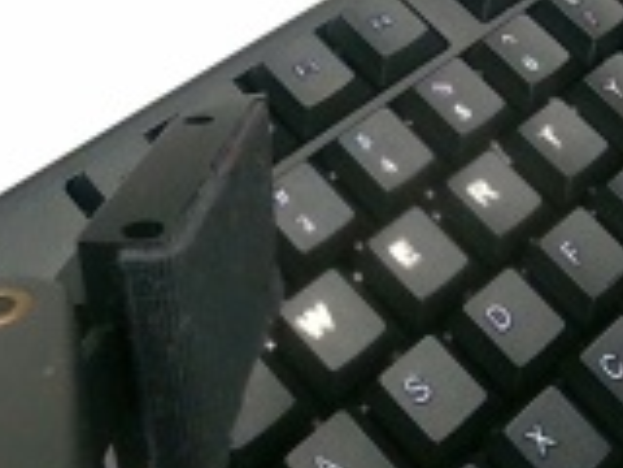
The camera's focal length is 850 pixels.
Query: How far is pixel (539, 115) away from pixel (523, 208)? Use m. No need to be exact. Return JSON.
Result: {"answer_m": 0.02}
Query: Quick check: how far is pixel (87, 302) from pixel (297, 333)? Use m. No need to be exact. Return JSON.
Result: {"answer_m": 0.06}
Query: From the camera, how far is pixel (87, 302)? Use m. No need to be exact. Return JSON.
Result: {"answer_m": 0.08}
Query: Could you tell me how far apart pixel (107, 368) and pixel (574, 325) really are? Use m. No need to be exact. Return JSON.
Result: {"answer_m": 0.09}
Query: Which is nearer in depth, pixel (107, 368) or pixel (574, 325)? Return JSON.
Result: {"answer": "pixel (107, 368)"}
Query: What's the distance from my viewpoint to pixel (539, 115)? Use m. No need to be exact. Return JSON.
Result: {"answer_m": 0.16}
